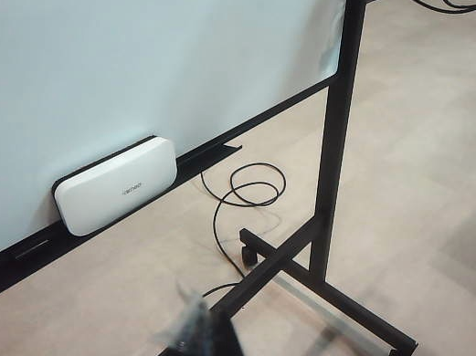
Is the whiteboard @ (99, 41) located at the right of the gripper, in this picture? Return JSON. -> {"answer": false}
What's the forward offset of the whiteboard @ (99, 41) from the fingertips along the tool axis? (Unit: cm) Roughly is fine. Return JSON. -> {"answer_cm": 31}
